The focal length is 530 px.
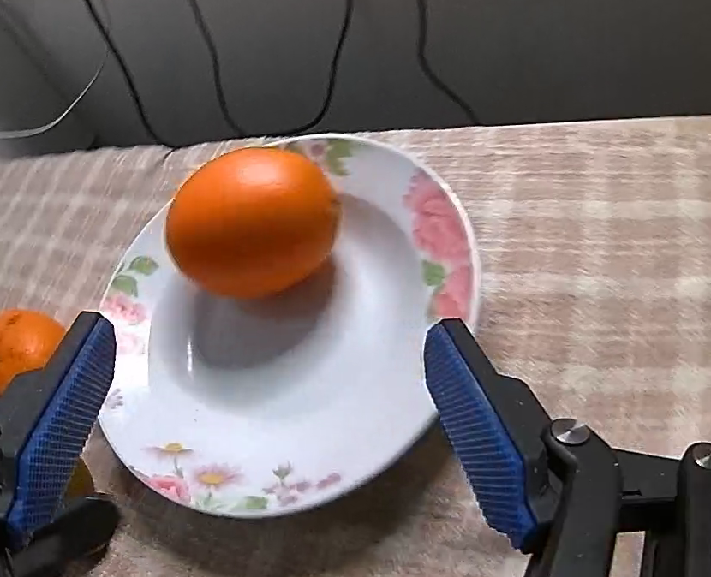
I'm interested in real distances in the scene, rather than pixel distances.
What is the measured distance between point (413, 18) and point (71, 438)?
37.4cm

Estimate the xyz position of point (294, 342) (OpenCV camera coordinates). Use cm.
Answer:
(-2.6, 2.4, 23.2)

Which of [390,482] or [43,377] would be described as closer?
[43,377]

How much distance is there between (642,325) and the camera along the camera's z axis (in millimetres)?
190

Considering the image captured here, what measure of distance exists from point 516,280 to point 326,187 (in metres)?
0.09

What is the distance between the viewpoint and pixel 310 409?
21.2 cm

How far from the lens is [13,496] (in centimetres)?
6.1

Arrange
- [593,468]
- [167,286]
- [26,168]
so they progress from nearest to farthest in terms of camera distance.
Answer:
[593,468], [167,286], [26,168]

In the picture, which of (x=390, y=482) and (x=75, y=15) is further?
(x=75, y=15)

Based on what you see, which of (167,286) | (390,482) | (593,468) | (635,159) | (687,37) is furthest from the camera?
(687,37)

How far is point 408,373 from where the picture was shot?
19.3cm

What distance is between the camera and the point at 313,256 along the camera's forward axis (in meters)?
0.21

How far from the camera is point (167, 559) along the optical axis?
0.20 m

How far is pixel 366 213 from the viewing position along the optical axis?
23.9cm

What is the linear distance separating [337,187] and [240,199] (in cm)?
6.2

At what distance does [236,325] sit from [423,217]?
101mm

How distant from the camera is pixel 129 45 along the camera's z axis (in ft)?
1.50

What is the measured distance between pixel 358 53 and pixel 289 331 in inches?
10.77

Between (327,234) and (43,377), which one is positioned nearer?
(43,377)

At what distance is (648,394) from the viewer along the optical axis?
176 mm

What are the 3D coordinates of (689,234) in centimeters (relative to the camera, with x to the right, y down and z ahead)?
(14.8, -1.6, 19.8)

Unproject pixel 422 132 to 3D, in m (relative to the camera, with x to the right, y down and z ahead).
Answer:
(0.038, -0.084, 0.278)

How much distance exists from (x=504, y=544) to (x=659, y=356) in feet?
0.29
